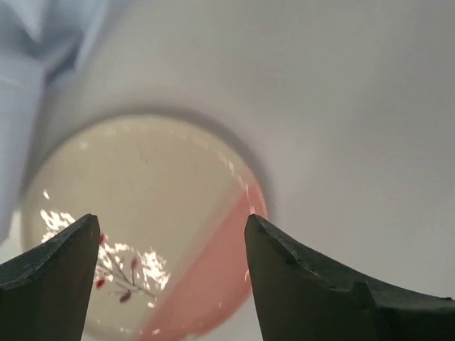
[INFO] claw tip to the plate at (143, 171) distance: 15.0 cm.
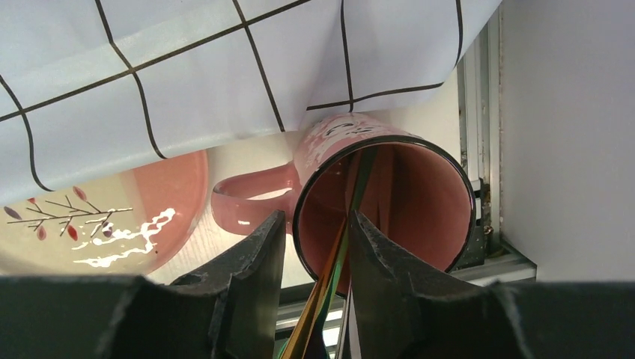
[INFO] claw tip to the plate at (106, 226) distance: 19.4 cm.
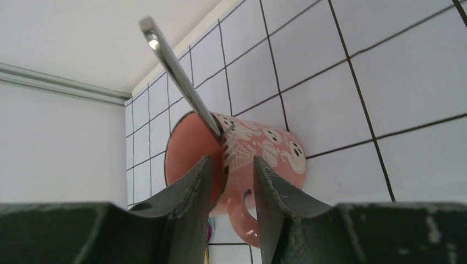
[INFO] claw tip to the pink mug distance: 4.8 cm.
